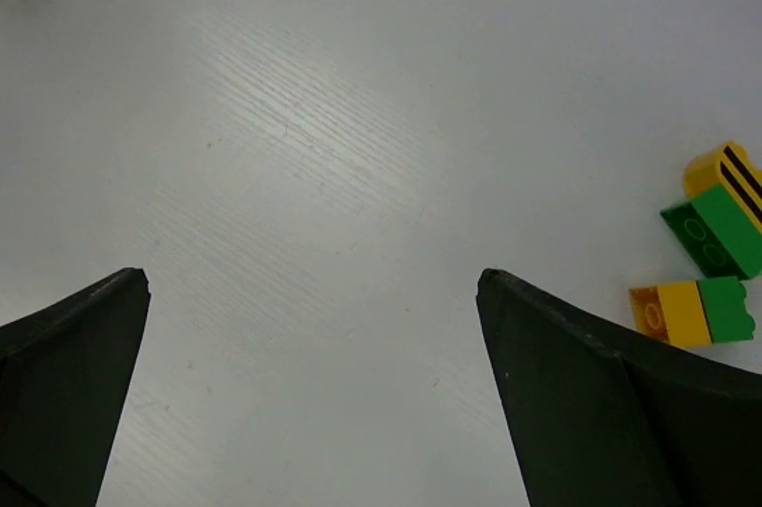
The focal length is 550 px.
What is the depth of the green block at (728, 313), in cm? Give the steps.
True size ≈ 3.0 cm
Edge pixels: (719, 279), (735, 340)
Size in pixels = √((735 − 719)² + (340 − 279)²) = 63 px
Depth = focal length × true size / size in pixels = 550 × 3.0 / 63 = 26.2 cm
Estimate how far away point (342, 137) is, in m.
0.339
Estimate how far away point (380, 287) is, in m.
0.317
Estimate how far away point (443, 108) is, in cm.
33.6
